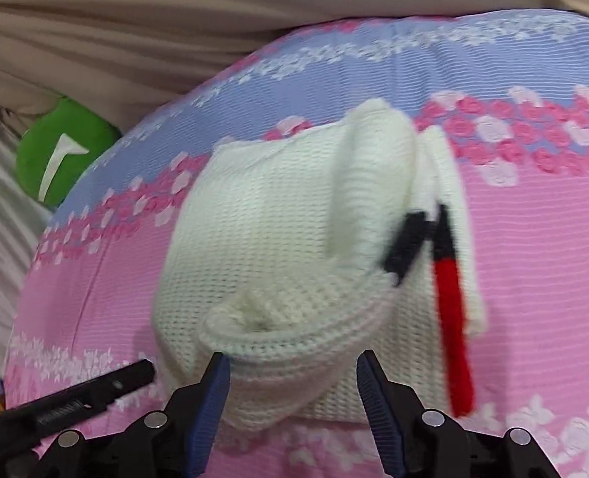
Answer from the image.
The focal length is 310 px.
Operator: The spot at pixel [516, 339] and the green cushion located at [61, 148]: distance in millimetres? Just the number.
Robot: 919
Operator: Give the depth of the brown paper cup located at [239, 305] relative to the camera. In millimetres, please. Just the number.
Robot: no brown paper cup in view
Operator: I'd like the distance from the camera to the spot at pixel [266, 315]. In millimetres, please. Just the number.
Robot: 149
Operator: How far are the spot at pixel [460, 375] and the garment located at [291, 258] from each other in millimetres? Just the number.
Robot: 126
